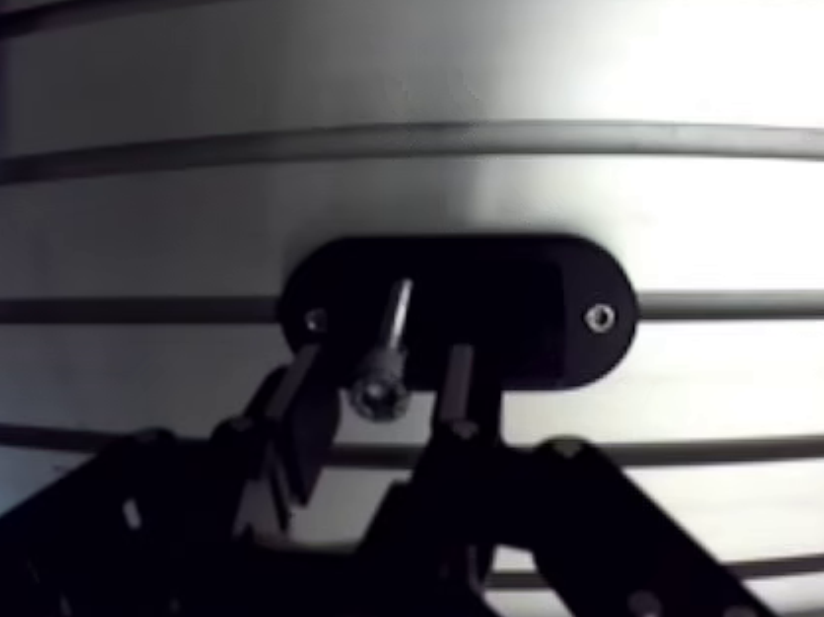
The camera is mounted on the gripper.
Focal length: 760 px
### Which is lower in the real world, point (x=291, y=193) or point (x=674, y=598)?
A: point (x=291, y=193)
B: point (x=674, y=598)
A

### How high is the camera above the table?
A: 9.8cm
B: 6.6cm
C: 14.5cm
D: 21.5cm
D

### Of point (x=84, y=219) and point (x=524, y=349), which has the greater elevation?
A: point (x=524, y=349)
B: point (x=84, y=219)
A

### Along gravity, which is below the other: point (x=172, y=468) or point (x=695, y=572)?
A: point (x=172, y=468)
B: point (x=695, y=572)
A

